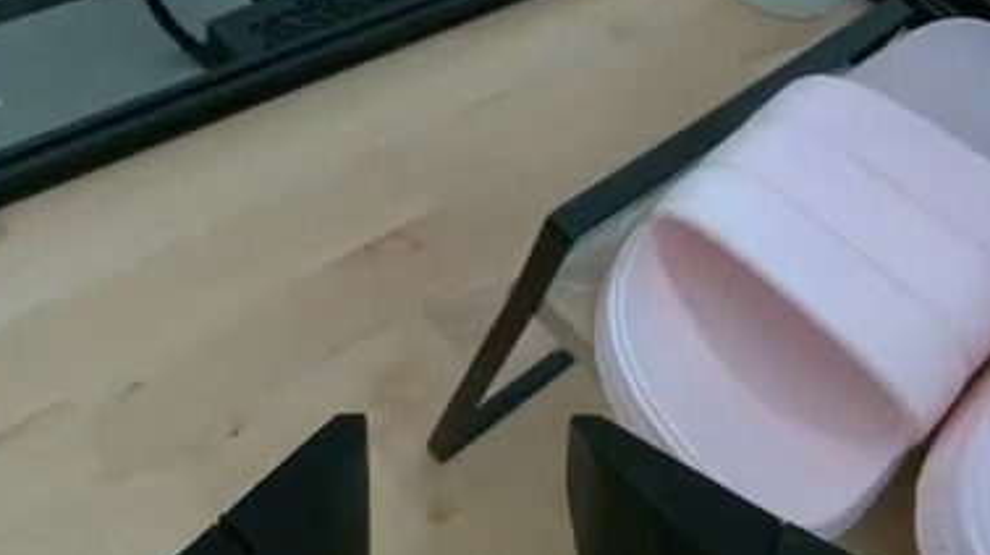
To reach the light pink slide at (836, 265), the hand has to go right.
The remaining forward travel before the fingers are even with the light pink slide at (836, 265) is 11.8 centimeters.
